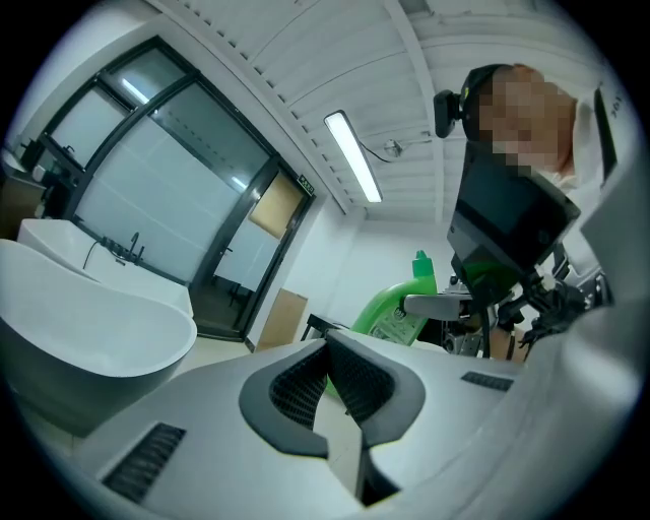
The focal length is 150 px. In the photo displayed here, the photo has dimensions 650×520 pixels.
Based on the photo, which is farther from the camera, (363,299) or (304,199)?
(304,199)

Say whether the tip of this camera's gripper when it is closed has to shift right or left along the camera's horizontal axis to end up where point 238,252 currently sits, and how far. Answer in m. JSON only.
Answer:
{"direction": "left", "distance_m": 1.073}

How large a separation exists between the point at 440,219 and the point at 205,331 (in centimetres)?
349.0

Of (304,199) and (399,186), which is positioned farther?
(304,199)

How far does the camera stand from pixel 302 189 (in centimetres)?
230.3

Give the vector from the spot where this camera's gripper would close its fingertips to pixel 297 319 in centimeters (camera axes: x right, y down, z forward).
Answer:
(-44.9, 86.5, 204.2)

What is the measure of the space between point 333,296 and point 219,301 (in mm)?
1582

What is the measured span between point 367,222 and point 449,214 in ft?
4.560

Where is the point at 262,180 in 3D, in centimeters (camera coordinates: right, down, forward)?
(-82.8, -99.6, 176.6)

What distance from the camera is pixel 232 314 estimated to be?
1715mm

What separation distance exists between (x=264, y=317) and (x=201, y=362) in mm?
911

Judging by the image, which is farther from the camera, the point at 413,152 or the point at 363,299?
the point at 363,299

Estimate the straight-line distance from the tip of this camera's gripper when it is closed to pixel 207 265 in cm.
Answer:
185.6

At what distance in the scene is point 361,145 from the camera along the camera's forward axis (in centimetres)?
121.0

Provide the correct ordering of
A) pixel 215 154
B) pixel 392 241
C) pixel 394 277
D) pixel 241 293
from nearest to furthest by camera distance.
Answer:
pixel 215 154 → pixel 241 293 → pixel 394 277 → pixel 392 241

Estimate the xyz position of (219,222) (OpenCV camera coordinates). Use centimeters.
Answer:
(-120.4, -39.0, 150.0)

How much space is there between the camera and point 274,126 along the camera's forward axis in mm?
1460

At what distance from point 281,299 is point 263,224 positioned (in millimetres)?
998

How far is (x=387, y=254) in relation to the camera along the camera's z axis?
88.44 inches

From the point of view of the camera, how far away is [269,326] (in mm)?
1782

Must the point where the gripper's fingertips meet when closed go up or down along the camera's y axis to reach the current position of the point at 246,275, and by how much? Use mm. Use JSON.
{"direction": "down", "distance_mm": 180}

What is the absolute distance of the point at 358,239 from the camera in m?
2.621

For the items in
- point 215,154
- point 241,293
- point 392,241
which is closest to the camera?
point 215,154

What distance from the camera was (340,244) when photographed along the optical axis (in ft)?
8.450

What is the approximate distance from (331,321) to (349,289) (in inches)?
22.75

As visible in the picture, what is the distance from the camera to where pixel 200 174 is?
47.94 inches

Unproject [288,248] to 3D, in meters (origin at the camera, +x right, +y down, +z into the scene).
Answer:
(-0.556, -0.135, 2.202)
